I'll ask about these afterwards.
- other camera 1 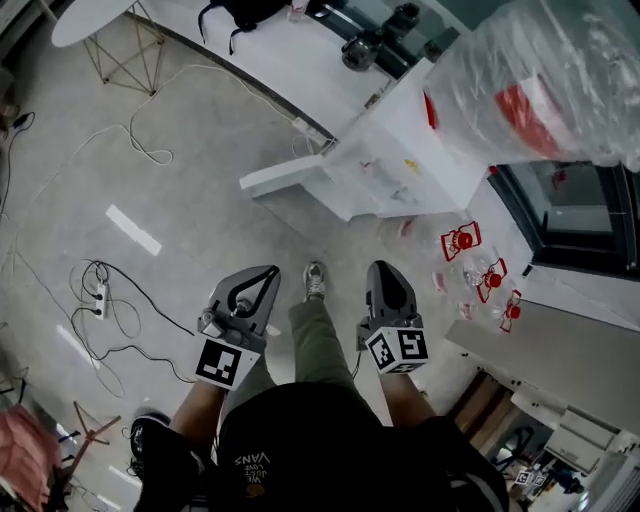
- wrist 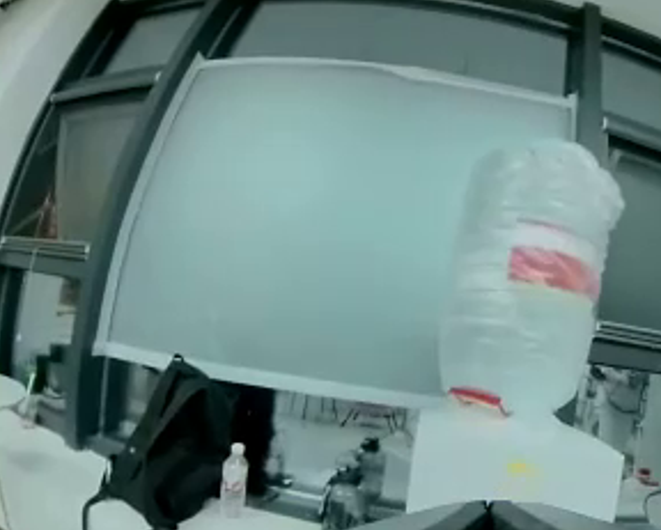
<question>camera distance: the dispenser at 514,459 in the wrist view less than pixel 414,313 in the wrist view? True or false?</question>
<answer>True.</answer>
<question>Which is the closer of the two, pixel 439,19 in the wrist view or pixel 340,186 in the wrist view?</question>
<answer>Pixel 340,186 in the wrist view.</answer>
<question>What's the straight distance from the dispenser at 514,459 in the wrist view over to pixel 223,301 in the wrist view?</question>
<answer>~1069 mm.</answer>
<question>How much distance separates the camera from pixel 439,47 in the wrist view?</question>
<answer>~1401 mm.</answer>
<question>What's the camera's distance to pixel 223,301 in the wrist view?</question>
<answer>~1244 mm.</answer>
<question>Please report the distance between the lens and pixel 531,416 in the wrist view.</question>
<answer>~427 mm.</answer>
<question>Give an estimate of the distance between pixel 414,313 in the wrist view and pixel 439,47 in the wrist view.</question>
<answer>~1176 mm.</answer>
